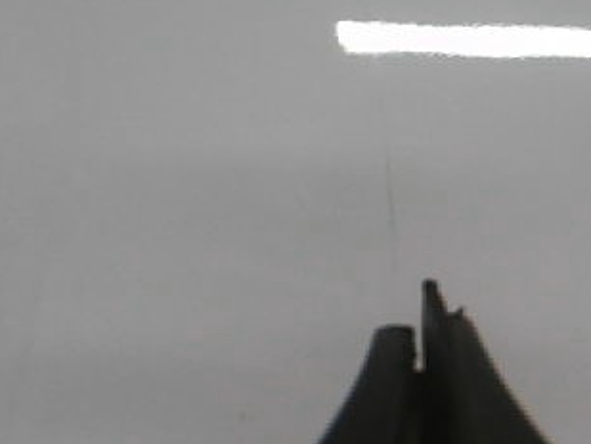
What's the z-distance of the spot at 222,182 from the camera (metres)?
0.322
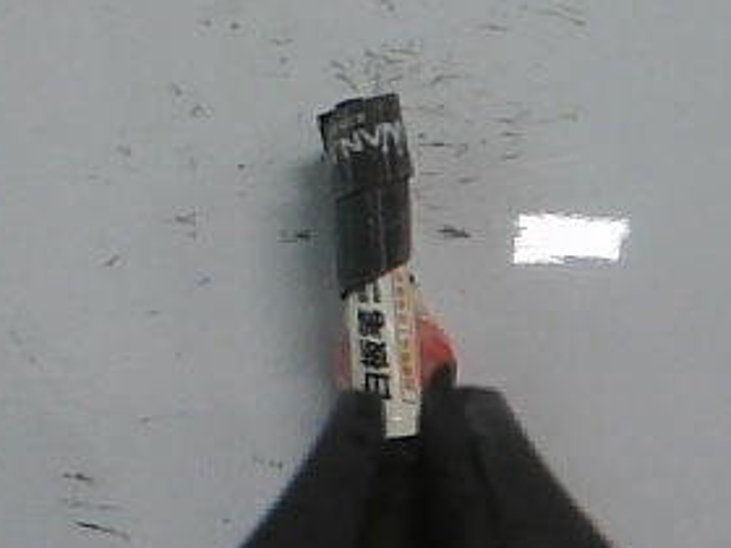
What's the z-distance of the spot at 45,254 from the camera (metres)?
0.332
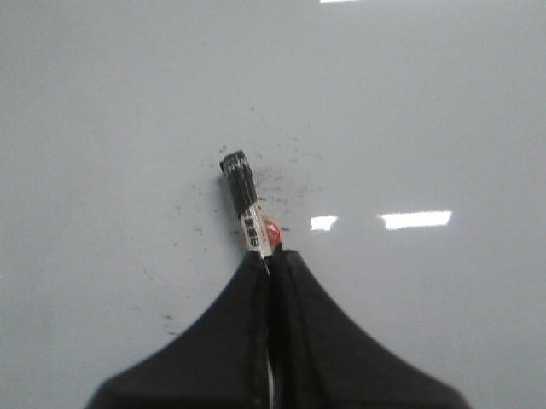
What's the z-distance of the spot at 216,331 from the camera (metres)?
0.078
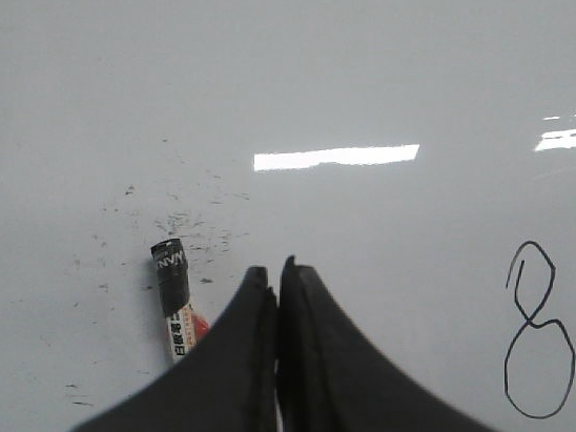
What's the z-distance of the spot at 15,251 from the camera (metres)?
0.345
